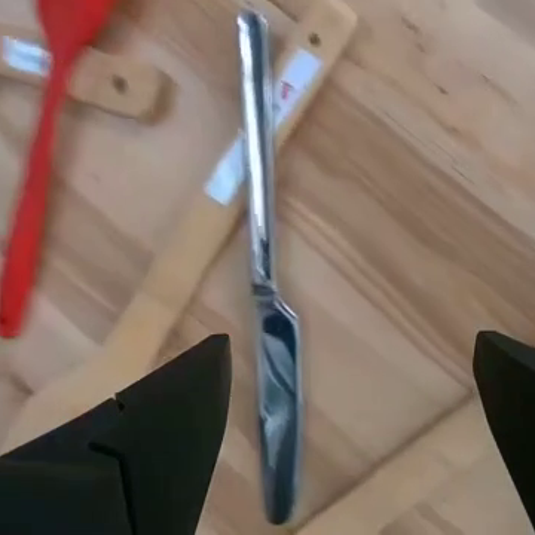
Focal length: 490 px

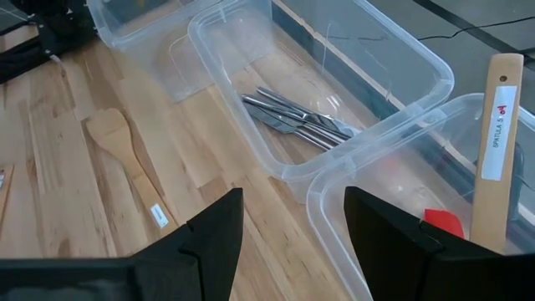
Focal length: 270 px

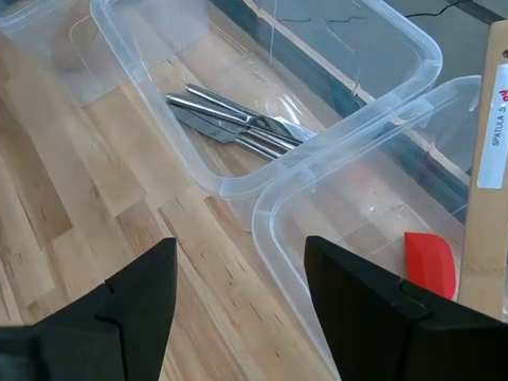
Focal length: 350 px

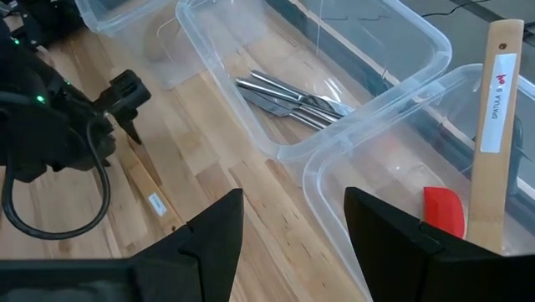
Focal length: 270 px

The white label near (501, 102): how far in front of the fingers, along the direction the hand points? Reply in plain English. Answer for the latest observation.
About 4.1 in along the axis.
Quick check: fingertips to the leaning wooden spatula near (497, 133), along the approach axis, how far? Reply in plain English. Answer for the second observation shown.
4.0 in along the approach axis.
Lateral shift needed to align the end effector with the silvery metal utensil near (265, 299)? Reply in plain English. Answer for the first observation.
Something like 1.2 in left.
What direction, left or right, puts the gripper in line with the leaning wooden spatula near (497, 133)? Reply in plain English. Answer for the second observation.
It's right for the leaning wooden spatula near (497, 133).
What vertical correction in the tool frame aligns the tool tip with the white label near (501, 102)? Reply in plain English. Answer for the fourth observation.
About 0.8 in up.
